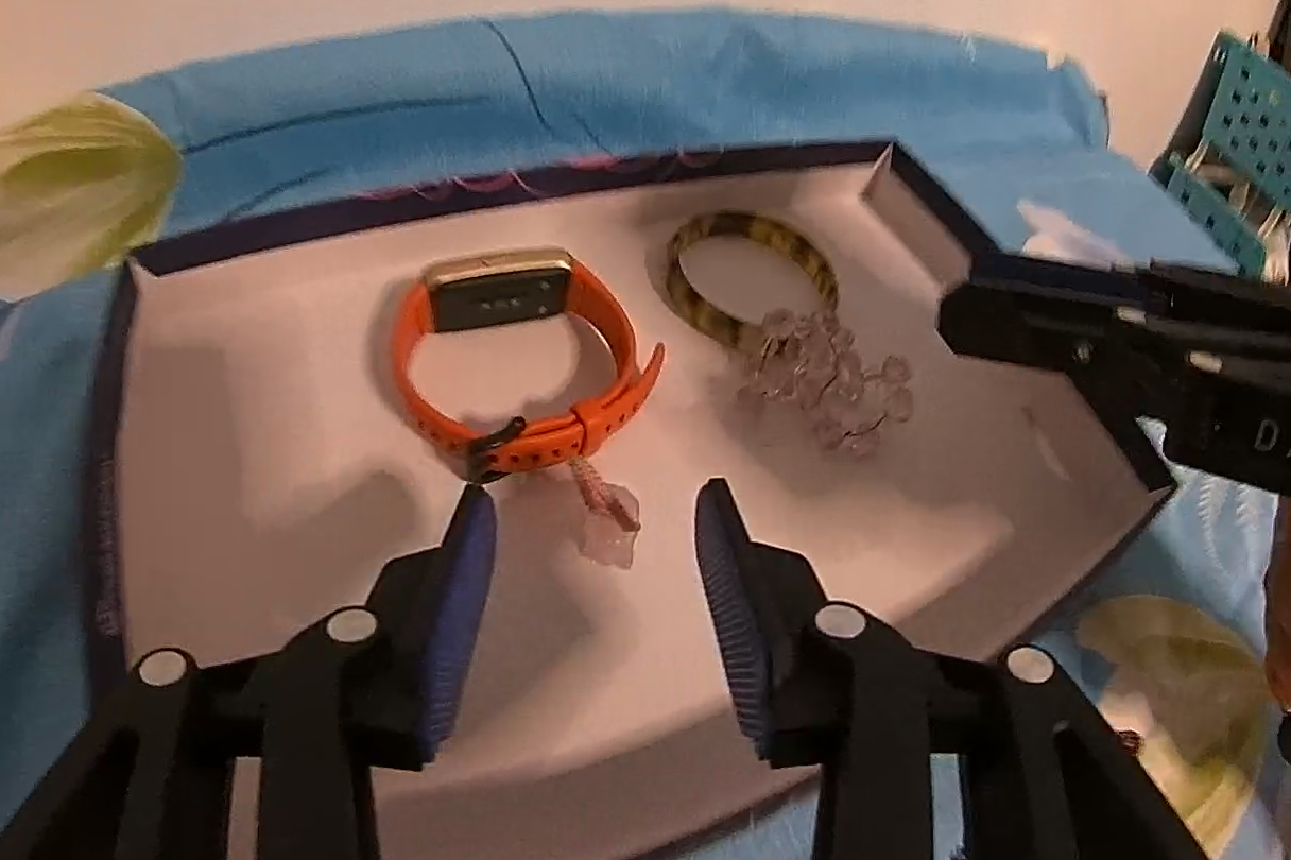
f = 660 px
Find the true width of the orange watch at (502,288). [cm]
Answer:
That'd be about 6.8 cm.
